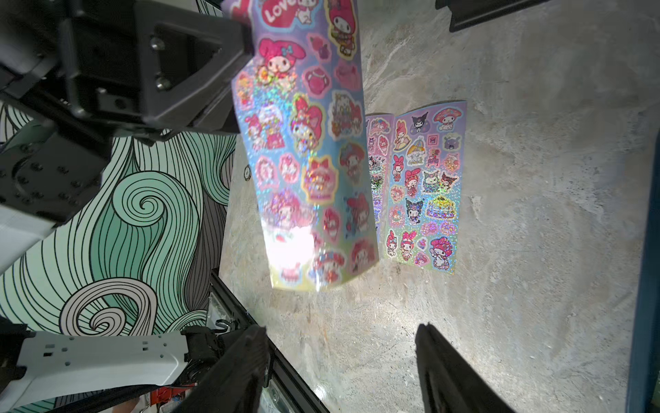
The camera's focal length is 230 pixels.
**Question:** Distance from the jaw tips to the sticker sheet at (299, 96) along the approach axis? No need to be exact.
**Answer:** 7 centimeters

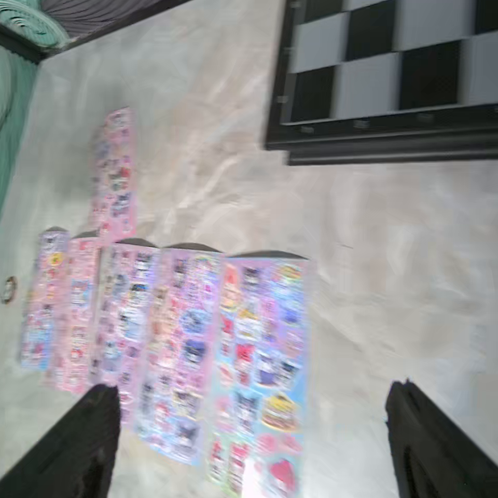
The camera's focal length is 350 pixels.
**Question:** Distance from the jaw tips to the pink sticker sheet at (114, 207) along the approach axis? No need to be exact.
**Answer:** 31 centimeters

